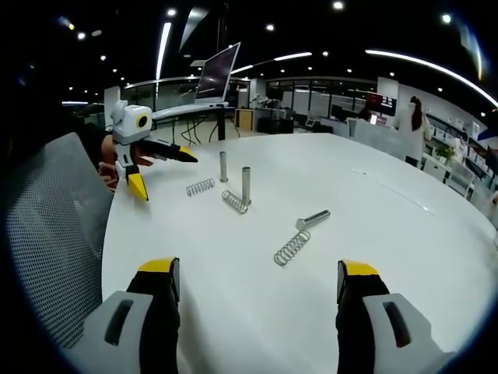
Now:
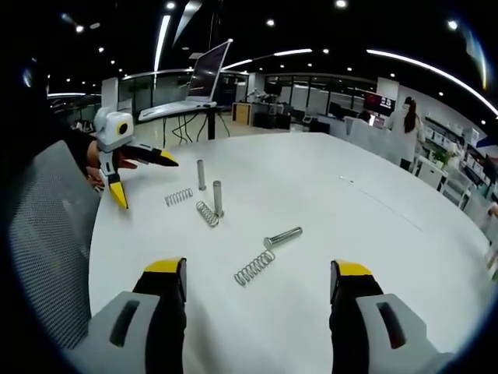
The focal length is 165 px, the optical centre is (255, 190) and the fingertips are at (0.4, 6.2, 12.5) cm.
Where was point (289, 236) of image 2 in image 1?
[320, 218]
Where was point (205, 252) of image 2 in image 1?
[234, 239]
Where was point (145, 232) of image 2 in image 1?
[165, 224]
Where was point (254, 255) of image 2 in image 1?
[288, 237]
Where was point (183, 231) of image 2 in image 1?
[210, 218]
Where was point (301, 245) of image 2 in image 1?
[329, 228]
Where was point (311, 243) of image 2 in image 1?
[337, 227]
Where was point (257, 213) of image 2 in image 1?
[283, 201]
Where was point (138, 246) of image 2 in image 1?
[160, 237]
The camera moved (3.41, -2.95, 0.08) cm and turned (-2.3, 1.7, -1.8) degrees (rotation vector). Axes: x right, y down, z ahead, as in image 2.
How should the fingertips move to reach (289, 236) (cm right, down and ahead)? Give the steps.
In image 1: (320, 218)
Lens distortion: too large to triangulate
Depth ≈ 21.8 cm
Right of the camera ≈ 4.7 cm
Down from the camera ≈ 6.3 cm
From the fingertips = (right, down, depth) − fingertips = (4.7, 6.3, 21.8) − (0.4, 6.2, 12.5) = (4.3, 0.1, 9.3) cm
If I closed now, would that point be between the fingertips? no
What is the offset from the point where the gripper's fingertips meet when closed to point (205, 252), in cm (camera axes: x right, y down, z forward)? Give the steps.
In image 1: (234, 239)
Lens distortion: too large to triangulate
Depth ≈ 18.9 cm
Right of the camera ≈ -6.3 cm
Down from the camera ≈ 7.8 cm
From the fingertips = (right, down, depth) − fingertips = (-6.3, 7.8, 18.9) − (0.4, 6.2, 12.5) = (-6.7, 1.6, 6.4) cm
If I closed now, would that point be between the fingertips? no
